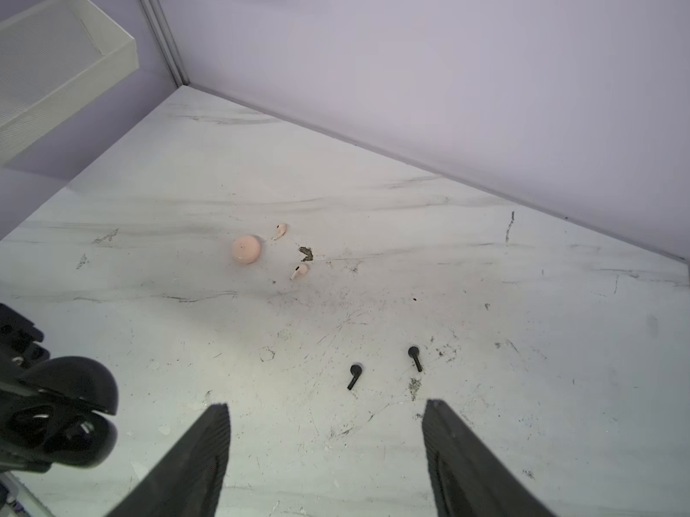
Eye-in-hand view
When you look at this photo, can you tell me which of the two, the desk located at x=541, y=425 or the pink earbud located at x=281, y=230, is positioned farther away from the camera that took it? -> the pink earbud
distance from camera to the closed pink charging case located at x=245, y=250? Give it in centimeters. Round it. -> about 48 cm
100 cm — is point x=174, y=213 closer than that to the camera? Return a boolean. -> true
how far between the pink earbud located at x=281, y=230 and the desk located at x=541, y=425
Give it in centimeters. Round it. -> about 47 cm
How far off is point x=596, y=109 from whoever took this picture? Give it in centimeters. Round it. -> about 44 cm
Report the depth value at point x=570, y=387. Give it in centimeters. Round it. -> about 43 cm
